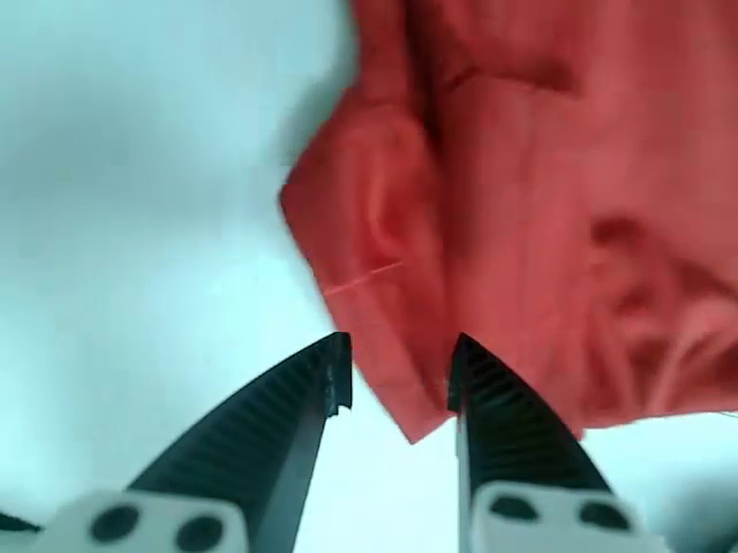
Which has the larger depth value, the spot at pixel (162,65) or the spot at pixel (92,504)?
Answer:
I think the spot at pixel (162,65).
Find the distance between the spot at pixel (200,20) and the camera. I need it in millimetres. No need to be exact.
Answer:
144 mm from the camera.
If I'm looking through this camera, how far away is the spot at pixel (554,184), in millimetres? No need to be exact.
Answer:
It's roughly 160 mm from the lens.
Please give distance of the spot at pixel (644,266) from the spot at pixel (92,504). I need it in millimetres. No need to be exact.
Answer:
Roughly 168 mm in a straight line.
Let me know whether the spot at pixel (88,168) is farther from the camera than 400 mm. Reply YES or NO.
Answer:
NO
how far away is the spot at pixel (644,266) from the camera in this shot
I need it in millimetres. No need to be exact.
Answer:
Around 175 mm.
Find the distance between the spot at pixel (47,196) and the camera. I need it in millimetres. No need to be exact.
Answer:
The spot at pixel (47,196) sits about 155 mm away.
